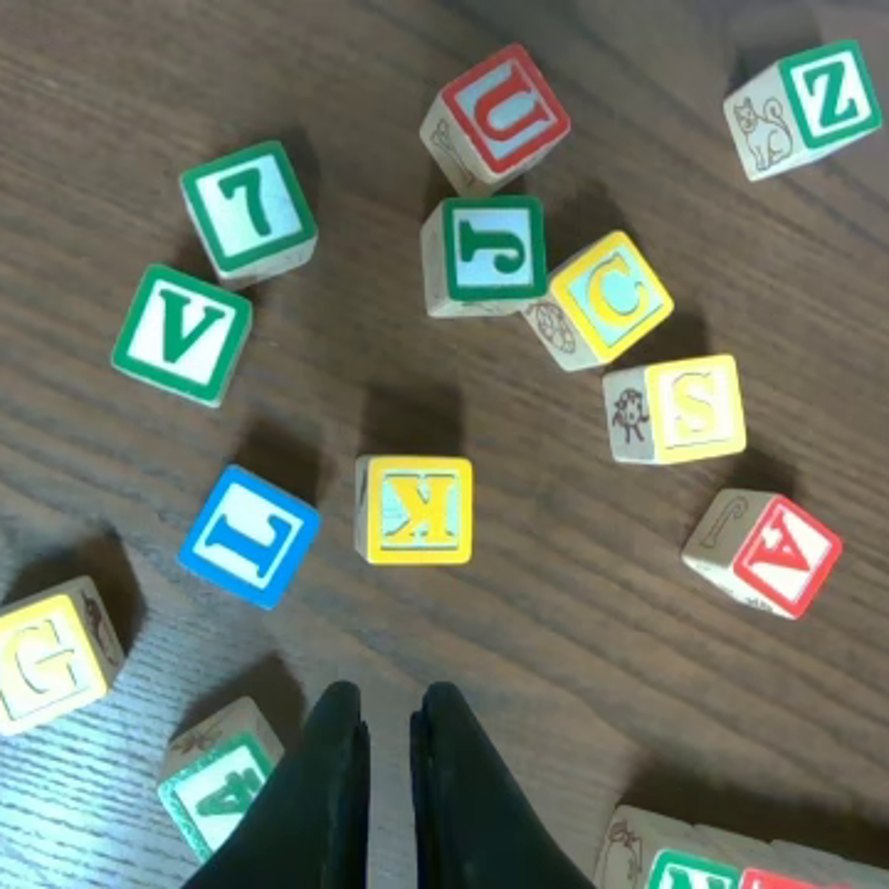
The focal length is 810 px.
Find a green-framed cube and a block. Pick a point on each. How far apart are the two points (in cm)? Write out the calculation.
Green-framed cube: pixel (188, 319), depth ≈ 21.6 cm
Block: pixel (45, 655), depth ≈ 21.1 cm
Difference across the image ≈ 9.6 cm
Depth difference = 21.6 - 21.1 = 0.5 cm
Total distance = √(difference across the image² + depth difference²) = √(9.6² + 0.5²) = 9.6 cm
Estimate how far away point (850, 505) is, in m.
0.28
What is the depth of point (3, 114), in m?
0.24
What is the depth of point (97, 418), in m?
0.24
